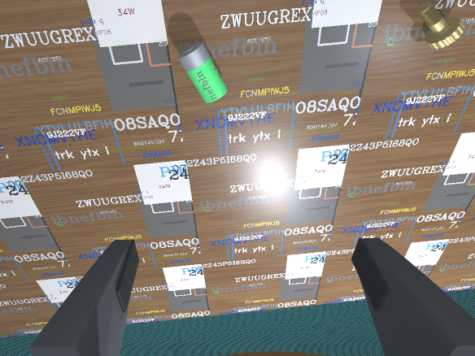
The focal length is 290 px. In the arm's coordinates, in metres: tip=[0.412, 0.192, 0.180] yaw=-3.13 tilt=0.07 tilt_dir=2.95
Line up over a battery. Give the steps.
Battery: at (202, 72)
Spot straight below the gripper: (213, 81)
Error right in the picture ≈ -0.010 m
Error up in the picture ≈ 0.008 m
Picture right, in the arm's axes = (cos(yaw), sin(yaw)) = (cos(-3.13), sin(-3.13)) = (-1.000, -0.012)
Picture up, in the arm's axes = (-sin(yaw), cos(yaw)) = (0.012, -1.000)
Move = error right × picture right + error up × picture up = -0.010 × (-1.000, -0.012) + 0.008 × (0.012, -1.000) = (0.010, -0.008) m
Target = tip + move = (0.412, 0.192) + (0.010, -0.008) = (0.422, 0.184) m
Distance to move = √(0.010² + (-0.008)²) = 0.013 m
Lined up to begin with (within 0.02 m)? 0.013 < 0.02, so yes
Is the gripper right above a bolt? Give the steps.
Bolt: at (439, 26)
Spot straight below the gripper: (213, 81)
Error right in the picture ≈ 0.203 m
Error up in the picture ≈ 0.041 m
Picture right, in the arm's axes = (cos(yaw), sin(yaw)) = (cos(-3.13), sin(-3.13)) = (-1.000, -0.012)
Picture up, in the arm's axes = (-sin(yaw), cos(yaw)) = (0.012, -1.000)
Move = error right × picture right + error up × picture up = 0.203 × (-1.000, -0.012) + 0.041 × (0.012, -1.000) = (-0.203, -0.043) m
Target = tip + move = (0.412, 0.192) + (-0.203, -0.043) = (0.209, 0.149) m
Distance to move = √((-0.203)² + (-0.043)²) = 0.208 m
Lined up (within 0.02 m)? 0.208 ≥ 0.02, so no
